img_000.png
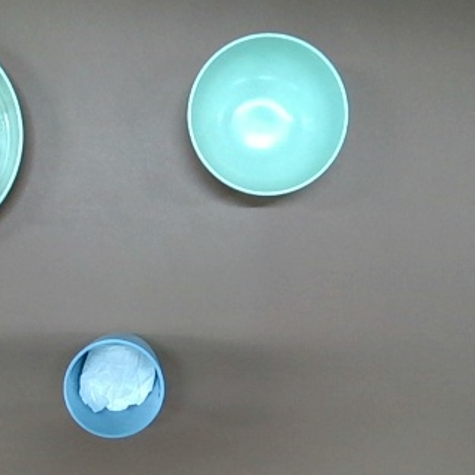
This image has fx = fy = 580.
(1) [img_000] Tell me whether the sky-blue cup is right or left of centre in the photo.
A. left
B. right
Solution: A.
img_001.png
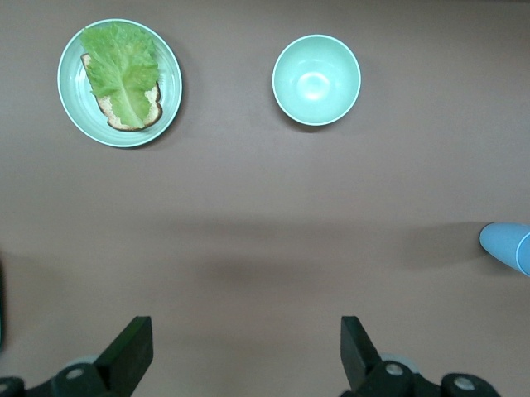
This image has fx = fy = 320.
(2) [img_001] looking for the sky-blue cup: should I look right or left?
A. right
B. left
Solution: A.
